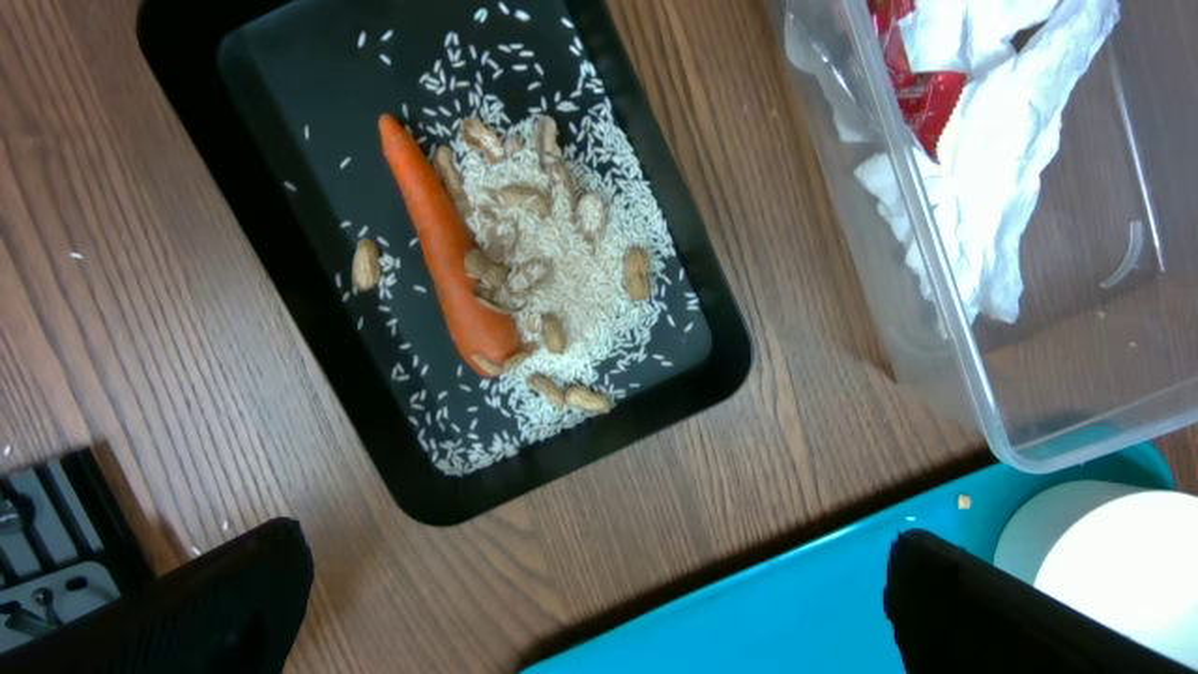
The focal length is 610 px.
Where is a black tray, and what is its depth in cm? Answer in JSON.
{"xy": [184, 29], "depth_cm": 28.7}
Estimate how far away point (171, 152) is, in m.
0.302
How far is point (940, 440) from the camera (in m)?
0.344
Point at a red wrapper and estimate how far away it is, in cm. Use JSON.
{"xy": [929, 90], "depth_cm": 26.3}
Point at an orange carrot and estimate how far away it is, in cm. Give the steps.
Pixel: (483, 334)
Endpoints: (380, 123), (500, 364)
Apparent size = √((500 - 380)² + (364 - 123)²) = 269 px
True size ≈ 13.3 cm
Depth = focal length × true size / apparent size = 610 × 13.3 / 269 = 30.2 cm
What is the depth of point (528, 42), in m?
0.298
